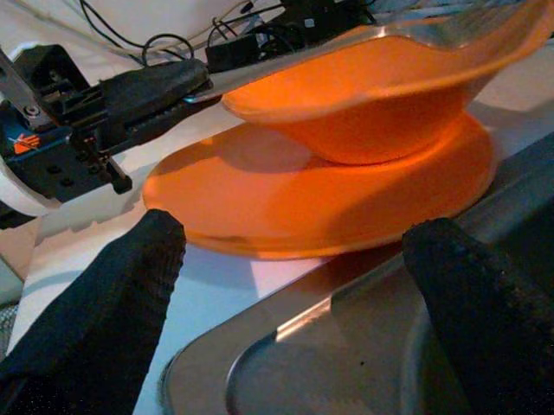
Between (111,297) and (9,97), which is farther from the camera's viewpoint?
(9,97)

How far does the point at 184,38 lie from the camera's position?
2.195ft

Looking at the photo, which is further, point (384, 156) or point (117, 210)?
point (117, 210)

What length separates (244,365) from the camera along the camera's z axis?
134 mm

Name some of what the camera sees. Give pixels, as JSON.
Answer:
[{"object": "bowl", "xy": [381, 86]}]

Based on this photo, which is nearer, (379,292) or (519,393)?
(519,393)

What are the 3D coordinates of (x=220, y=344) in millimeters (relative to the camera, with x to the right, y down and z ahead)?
(-24, 60, 145)

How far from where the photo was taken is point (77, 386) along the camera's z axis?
0.183 feet

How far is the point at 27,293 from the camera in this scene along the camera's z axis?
222 mm

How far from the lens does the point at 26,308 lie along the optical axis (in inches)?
8.19

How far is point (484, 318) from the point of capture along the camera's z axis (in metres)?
0.069

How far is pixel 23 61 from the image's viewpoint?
20.9cm

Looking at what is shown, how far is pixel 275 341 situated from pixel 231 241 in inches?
2.54

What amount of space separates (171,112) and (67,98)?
0.053 metres

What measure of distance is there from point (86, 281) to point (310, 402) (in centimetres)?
8.5

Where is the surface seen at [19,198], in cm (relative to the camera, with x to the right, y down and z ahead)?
(-12.9, -0.2, 17.3)

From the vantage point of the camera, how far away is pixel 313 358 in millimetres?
130

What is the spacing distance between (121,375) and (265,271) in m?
0.116
